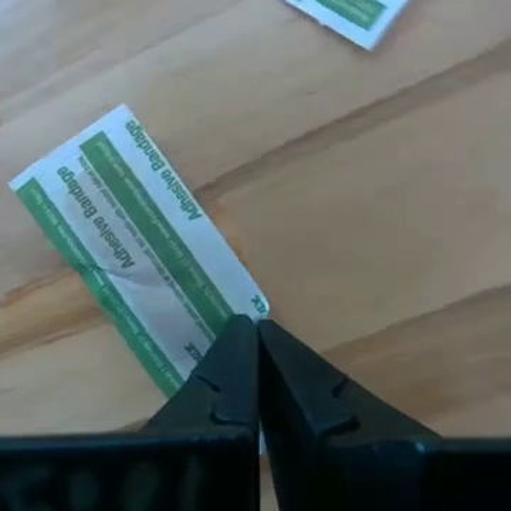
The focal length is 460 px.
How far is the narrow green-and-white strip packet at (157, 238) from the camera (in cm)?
10.1
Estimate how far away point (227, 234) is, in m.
0.09
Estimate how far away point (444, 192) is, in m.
0.08
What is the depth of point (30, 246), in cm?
10.4
